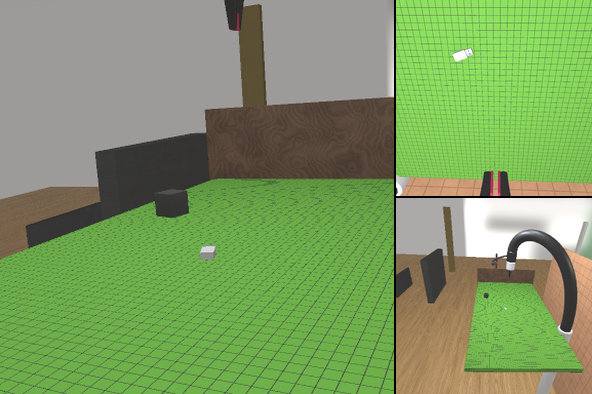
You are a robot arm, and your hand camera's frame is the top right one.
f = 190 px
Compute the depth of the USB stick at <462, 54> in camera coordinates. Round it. 0.33 metres
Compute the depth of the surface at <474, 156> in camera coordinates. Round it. 0.46 metres
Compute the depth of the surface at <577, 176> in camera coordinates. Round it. 0.48 metres
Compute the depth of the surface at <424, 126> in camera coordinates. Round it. 0.42 metres
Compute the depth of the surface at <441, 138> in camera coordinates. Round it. 0.44 metres
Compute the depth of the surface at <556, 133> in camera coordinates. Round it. 0.41 metres
